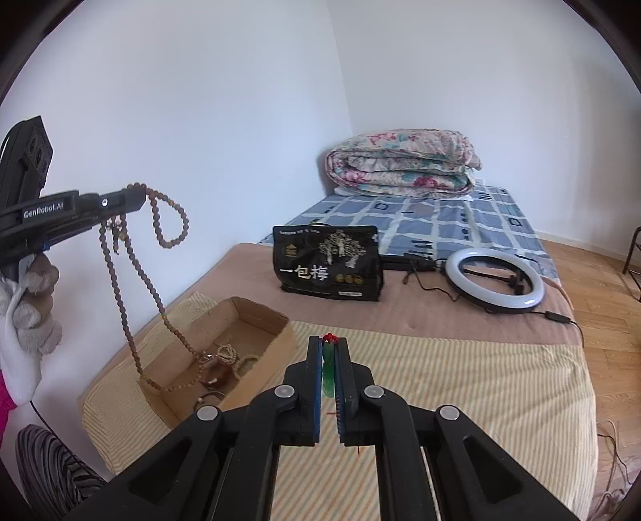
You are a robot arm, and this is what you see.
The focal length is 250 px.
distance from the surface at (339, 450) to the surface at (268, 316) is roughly 25.8 cm
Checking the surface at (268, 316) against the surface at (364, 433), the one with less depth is the surface at (364, 433).
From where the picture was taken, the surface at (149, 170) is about 47.9 cm away.
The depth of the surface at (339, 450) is 25.5 cm.
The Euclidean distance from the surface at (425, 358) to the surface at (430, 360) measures 0.9 cm.
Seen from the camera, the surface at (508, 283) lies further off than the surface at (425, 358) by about 9.4 cm.
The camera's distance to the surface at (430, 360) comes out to 34.3 cm.
